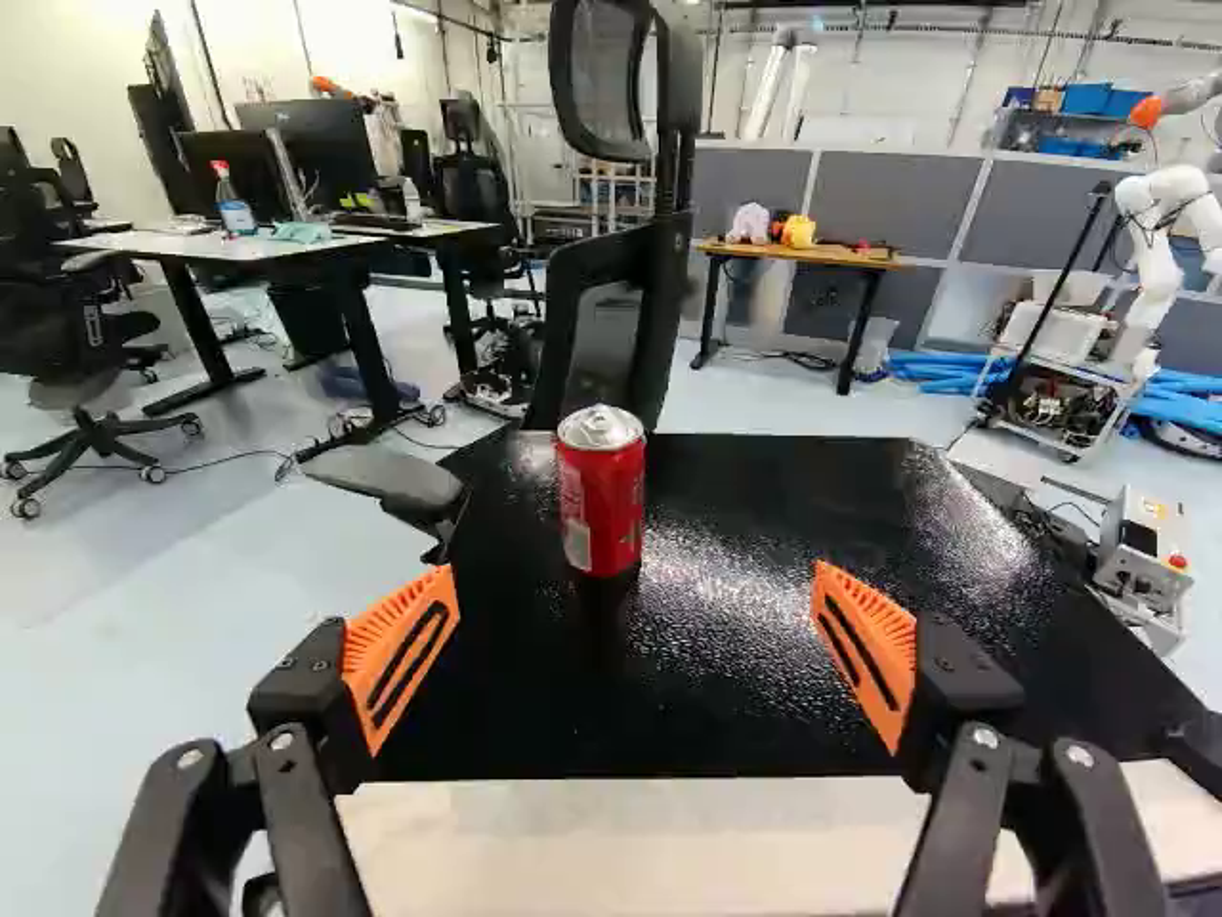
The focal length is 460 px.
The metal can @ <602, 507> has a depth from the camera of 0.280 meters.
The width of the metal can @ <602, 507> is 0.052 meters.
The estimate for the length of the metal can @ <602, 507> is 0.115 meters.
